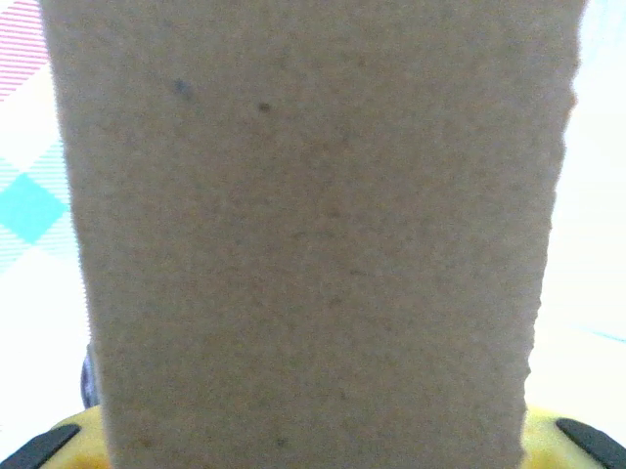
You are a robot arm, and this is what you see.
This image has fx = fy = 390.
Can you estimate how far the surface at (424,183) is from the surface at (29,319)? Answer in cm. Just the number.

78.3

depth check: the surface at (348,167) beyond the surface at (19,258)?

no

Work out whether the surface at (29,319) or the surface at (424,183) is the more distant one.

surface at (29,319)

Can you tell how far the surface at (451,287) is from the camera? Answer in cm. Just the number.

5.4

What's the range from the camera to the surface at (376,228)? Answer in cm. Just the number.

5.2

How far is the surface at (276,339) from me, looking through this camera? Answer in cm. Just the number.

5.4

Roughly how far is the surface at (276,339) from the surface at (451,287) in the actual scene? Answer in cm. Just the number.

2.6

Could you tell me how far apart the surface at (19,258) and the surface at (376,228) really are? Answer in cm. Just the number.

76.0

